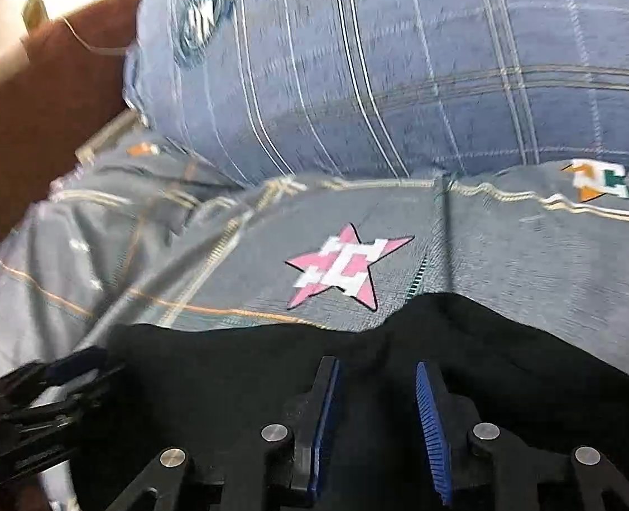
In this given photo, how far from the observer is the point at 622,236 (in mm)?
167

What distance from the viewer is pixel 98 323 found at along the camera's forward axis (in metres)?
0.362

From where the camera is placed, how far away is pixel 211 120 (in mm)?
472

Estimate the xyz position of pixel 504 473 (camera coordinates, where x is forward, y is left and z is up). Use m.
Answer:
(0.052, -0.037, -0.045)

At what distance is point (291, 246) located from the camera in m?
0.315

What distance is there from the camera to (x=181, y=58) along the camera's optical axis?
460 millimetres

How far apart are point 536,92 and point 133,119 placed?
0.705m

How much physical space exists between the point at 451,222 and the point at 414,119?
0.146 m

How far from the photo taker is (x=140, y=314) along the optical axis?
1.105 feet

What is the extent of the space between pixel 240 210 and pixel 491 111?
295mm

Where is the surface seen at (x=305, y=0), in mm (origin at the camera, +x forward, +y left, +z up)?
(327, 26, 303)

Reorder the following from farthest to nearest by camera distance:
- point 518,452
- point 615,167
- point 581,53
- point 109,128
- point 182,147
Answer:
point 109,128 → point 182,147 → point 615,167 → point 581,53 → point 518,452

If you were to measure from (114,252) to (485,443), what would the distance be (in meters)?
0.472

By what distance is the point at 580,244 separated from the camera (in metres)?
0.179

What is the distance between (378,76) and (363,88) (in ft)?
0.071

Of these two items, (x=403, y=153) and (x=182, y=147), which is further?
(x=182, y=147)

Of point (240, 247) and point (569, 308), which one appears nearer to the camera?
point (569, 308)

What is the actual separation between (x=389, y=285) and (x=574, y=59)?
27.7cm

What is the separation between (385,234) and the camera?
0.894ft

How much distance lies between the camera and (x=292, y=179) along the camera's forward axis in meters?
0.427

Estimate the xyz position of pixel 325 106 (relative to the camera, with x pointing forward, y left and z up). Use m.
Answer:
(0.375, -0.008, 0.174)

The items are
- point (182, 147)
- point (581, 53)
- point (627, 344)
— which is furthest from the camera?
point (182, 147)

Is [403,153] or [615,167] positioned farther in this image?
[403,153]
